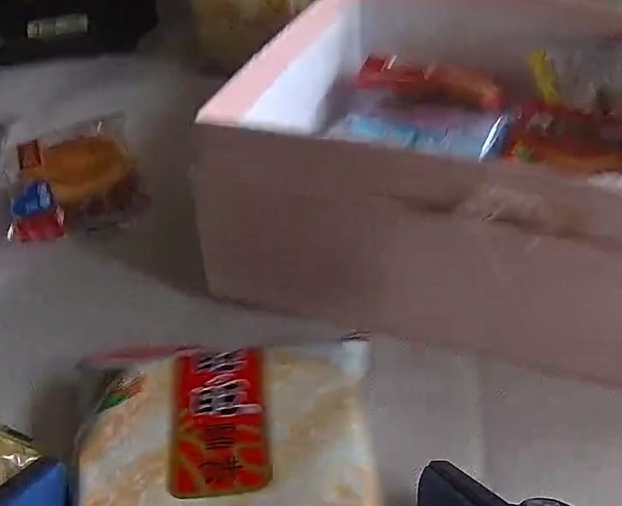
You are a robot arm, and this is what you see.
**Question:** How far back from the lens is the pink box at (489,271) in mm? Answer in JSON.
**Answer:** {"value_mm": 179}

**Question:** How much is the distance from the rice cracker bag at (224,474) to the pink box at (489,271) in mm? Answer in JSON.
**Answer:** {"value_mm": 96}

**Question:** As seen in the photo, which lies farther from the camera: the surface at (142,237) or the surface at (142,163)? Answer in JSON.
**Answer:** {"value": "surface at (142,163)"}

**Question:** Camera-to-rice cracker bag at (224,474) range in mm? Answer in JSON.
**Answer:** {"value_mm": 125}

